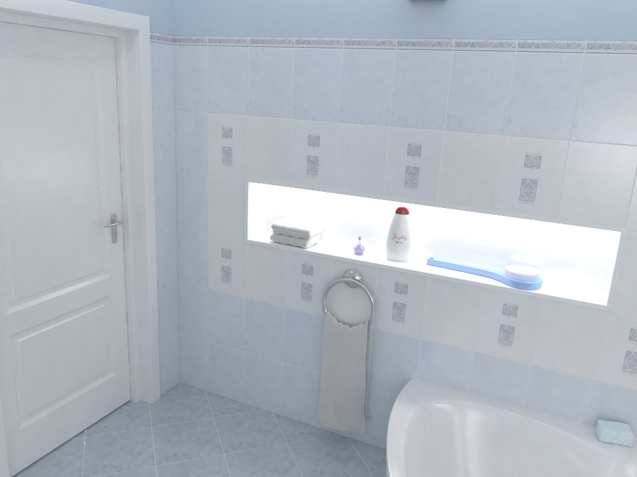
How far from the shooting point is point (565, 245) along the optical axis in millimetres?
2488

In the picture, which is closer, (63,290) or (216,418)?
(63,290)

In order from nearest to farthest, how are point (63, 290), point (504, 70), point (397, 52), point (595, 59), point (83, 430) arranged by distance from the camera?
point (595, 59)
point (504, 70)
point (397, 52)
point (63, 290)
point (83, 430)

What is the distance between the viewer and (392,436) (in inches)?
89.6

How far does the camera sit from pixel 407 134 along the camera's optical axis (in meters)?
2.49

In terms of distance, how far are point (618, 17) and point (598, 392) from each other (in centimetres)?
153

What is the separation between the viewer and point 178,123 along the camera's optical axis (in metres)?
3.03

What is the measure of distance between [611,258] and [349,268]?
1182mm

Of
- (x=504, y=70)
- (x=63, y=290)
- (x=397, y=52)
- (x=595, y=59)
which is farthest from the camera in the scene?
(x=63, y=290)

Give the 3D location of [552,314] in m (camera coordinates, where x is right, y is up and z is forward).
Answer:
(1.02, -0.33, 2.39)

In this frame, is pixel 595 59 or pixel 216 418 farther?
pixel 216 418

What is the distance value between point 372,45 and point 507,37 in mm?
578

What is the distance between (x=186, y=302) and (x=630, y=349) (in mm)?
2307

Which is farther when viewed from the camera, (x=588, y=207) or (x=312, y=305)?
(x=312, y=305)

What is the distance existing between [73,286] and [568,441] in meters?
2.39

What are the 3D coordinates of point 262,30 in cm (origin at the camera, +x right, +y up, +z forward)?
(-27, 101, 269)

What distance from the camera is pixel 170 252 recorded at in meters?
3.17

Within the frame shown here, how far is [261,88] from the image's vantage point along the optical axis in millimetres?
2760

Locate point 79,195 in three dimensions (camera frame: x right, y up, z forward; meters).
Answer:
(-1.15, 0.21, 2.66)

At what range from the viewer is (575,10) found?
211 centimetres

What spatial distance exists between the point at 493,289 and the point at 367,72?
3.72 ft

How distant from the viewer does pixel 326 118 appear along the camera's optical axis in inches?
104

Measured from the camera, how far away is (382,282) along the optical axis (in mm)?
2705
